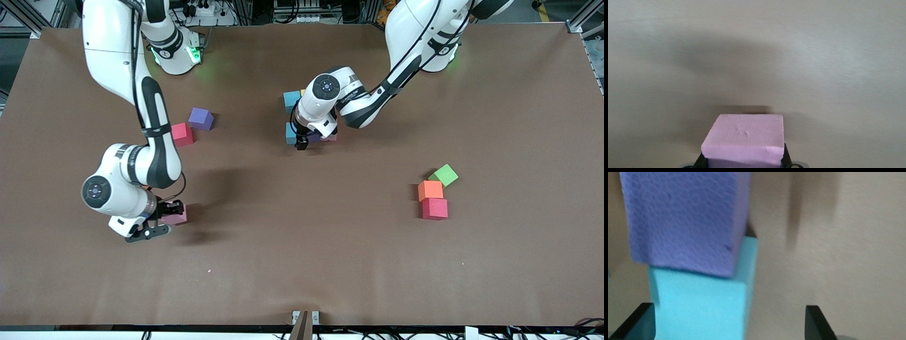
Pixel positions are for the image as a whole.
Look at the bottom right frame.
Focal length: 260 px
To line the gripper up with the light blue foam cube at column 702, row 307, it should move 1.7cm to the left and 1.0cm up.
